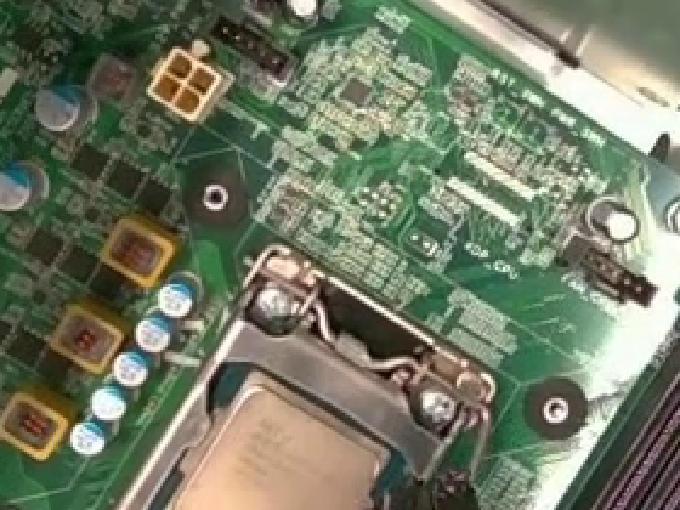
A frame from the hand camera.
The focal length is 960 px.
What is the distance between the camera and the chip seen at (265, 477), in cm? Digits only.
18.1
Need depth of the spot at pixel (207, 416) from the camera. Use cm. Digits only.
17.8
how far away is the spot at pixel (639, 457) from the camera in this shot
Use cm. Digits only.
18.1
Distance of the spot at pixel (535, 30) from camera < 30 cm?
yes
What's the camera's distance to the spot at pixel (494, 406), in cm? Digits only.
18.5
